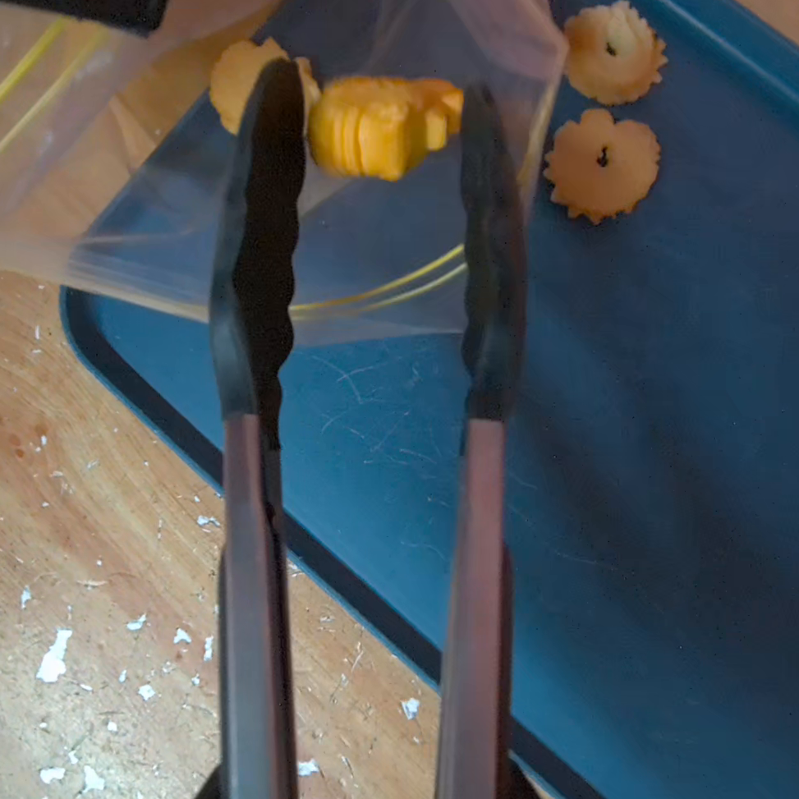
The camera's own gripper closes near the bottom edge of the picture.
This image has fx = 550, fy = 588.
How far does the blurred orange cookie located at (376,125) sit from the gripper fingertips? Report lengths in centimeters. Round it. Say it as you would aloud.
Twelve centimetres.
